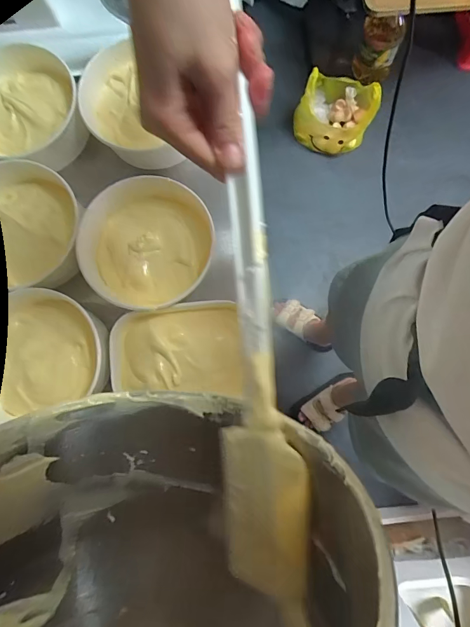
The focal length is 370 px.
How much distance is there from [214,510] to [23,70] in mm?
606

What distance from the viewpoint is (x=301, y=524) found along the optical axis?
234 mm

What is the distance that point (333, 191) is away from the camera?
48.92 inches

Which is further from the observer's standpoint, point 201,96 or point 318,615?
point 318,615

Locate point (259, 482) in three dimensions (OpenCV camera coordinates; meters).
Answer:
(0.016, 0.110, 0.251)

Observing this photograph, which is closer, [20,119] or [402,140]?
[20,119]

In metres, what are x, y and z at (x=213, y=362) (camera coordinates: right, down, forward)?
(-0.025, 0.056, 0.439)

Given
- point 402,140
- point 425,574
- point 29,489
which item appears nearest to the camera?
point 29,489

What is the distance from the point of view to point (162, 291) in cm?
46.4

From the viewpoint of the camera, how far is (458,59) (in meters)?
1.070

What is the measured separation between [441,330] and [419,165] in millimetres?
1205

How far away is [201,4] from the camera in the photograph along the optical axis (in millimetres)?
167

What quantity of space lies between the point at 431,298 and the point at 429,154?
1195 millimetres

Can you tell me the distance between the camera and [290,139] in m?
1.186

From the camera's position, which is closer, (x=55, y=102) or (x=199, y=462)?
(x=199, y=462)

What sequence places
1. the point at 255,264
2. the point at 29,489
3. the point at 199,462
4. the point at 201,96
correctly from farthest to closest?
the point at 199,462
the point at 29,489
the point at 255,264
the point at 201,96

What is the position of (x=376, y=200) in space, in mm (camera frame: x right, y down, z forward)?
(484, -387, 1230)

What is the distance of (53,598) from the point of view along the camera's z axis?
0.918 ft

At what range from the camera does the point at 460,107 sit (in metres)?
1.160

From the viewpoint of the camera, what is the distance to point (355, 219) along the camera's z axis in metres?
1.243

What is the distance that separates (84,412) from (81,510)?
7.7 cm

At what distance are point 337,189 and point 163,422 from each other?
1157 millimetres

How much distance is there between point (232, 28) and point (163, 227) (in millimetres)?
299
